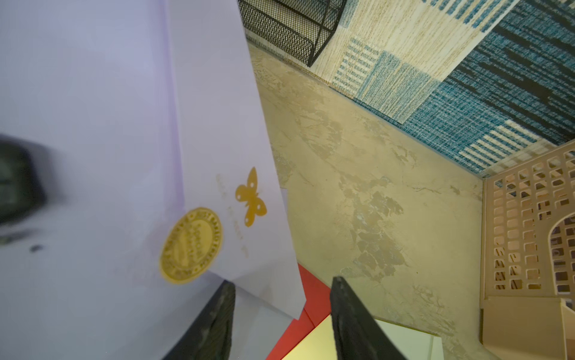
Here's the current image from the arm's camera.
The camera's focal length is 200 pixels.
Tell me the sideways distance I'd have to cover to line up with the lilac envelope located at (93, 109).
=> 55 mm left
